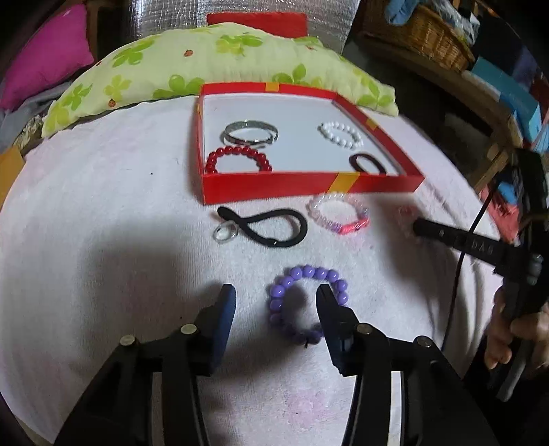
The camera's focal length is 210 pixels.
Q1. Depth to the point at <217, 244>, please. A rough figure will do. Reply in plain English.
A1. The z-distance from the camera to the point at <217, 244> is 150 mm.

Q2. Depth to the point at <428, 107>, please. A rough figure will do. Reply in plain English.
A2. The z-distance from the camera to the point at <428, 107> is 635 mm.

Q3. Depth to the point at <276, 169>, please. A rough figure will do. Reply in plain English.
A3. The z-distance from the camera to the point at <276, 169> is 199 mm.

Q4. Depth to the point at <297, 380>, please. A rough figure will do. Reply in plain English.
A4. The z-distance from the camera to the point at <297, 380> is 109 mm.

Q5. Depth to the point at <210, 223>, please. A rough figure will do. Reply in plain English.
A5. The z-distance from the camera to the point at <210, 223> is 159 mm.

